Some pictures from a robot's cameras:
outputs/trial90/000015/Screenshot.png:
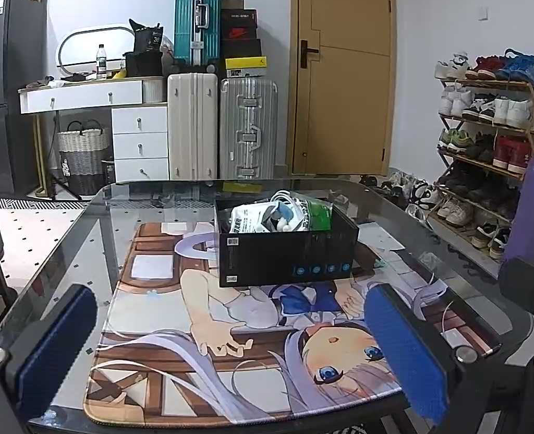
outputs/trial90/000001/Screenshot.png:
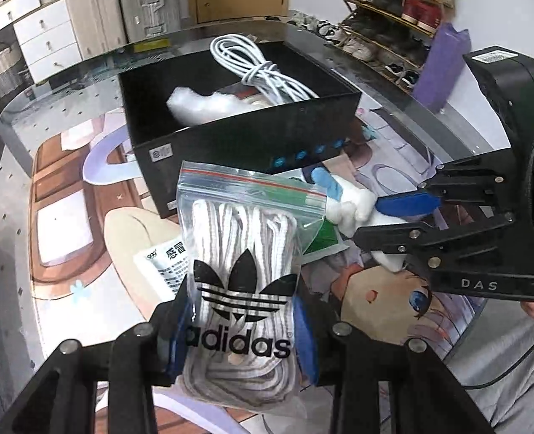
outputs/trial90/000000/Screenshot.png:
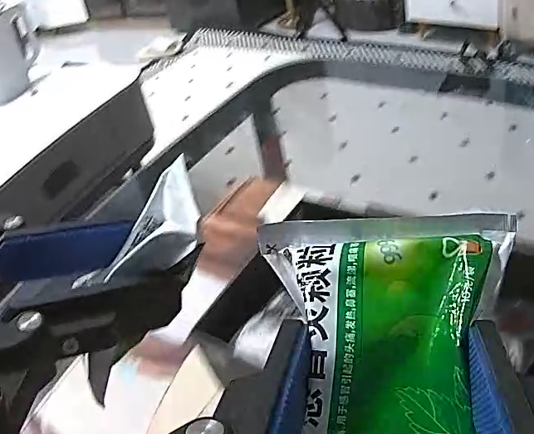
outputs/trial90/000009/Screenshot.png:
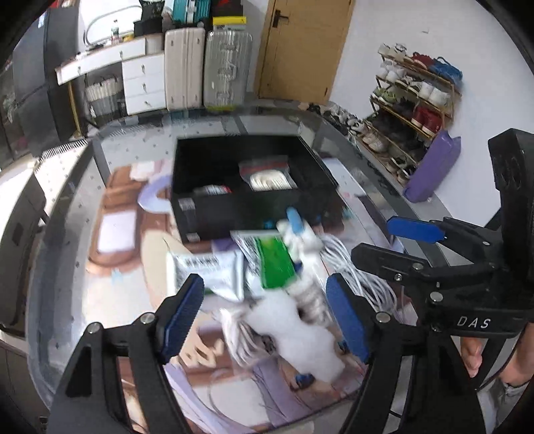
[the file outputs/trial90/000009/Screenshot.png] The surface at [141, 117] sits 469 millimetres from the camera.
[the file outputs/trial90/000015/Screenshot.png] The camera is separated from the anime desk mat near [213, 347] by 286 millimetres.
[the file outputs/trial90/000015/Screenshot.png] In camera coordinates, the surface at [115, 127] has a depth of 1687 millimetres.
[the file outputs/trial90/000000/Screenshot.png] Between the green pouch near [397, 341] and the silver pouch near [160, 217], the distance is 85 millimetres.
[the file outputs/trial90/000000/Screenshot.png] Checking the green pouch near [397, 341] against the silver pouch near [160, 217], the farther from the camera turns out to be the silver pouch.
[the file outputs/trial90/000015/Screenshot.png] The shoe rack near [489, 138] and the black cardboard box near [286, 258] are 1616 millimetres apart.
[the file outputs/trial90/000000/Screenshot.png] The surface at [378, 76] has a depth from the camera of 631 millimetres.
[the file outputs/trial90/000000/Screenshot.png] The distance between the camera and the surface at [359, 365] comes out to 113 millimetres.
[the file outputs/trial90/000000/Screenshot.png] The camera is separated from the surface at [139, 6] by 2510 millimetres.
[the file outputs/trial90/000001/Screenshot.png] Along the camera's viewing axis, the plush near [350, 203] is 180 millimetres out.
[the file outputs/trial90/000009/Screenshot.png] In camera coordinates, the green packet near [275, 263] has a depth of 210 millimetres.
